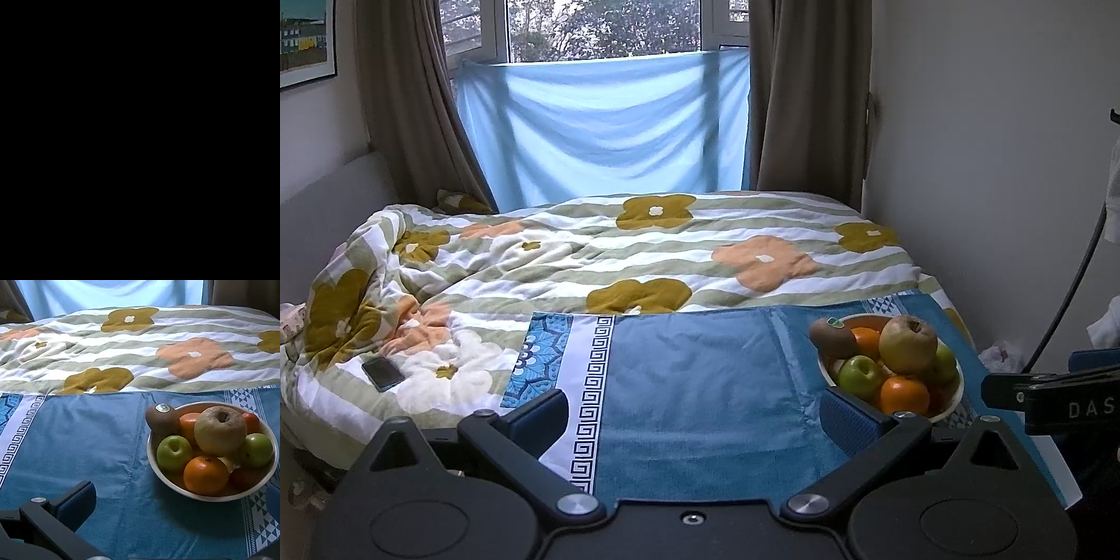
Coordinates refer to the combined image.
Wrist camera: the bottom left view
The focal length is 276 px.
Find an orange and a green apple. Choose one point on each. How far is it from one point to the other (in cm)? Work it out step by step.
Orange: pixel (205, 475), depth: about 34.9 cm
Green apple: pixel (174, 453), depth: about 37.8 cm
Gap in the image plane: about 4.8 cm
Depth gap = 37.8 - 34.9 = 2.9 cm
Total distance = sqrt(gap in the image plane^2 + depth gap^2) = sqrt(4.8^2 + 2.9^2) = 5.6 cm
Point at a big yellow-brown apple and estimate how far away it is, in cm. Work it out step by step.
Pixel: (221, 430)
Opposite edges: (195, 423), (245, 439)
Size in the image = sqrt((245 - 195)^2 + (439 - 423)^2) = 52 px
True size: about 7.2 cm
Distance from the camera = focal length * true size / size in the image = 276 * 7.2 / 52 = 38.2 cm
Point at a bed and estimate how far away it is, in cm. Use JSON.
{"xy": [138, 351], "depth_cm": 105.9}
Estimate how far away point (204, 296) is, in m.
1.56
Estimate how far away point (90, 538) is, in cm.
33.0
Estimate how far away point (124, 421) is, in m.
0.50
